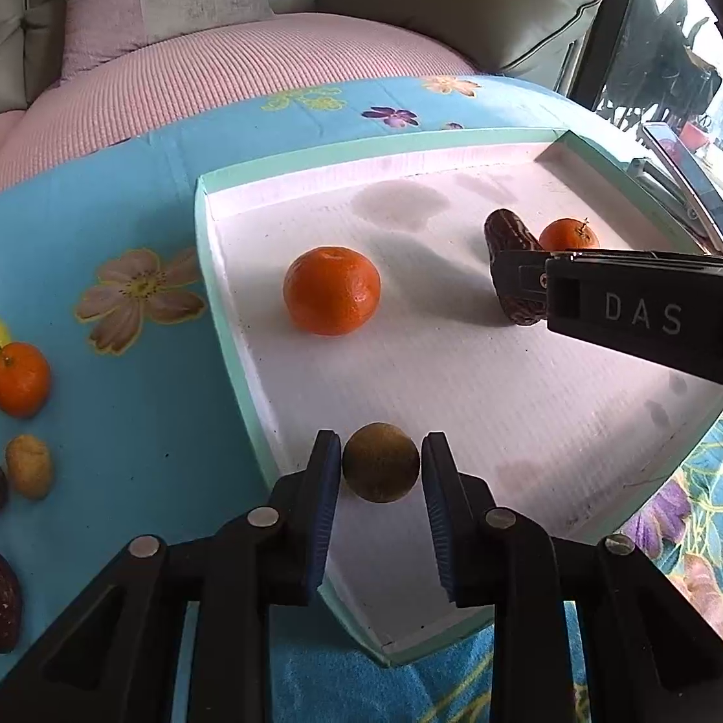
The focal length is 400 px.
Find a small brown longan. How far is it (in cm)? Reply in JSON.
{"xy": [382, 458], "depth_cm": 11.6}
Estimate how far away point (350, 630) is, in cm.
8.3
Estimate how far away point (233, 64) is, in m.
0.372
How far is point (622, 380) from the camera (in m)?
0.170
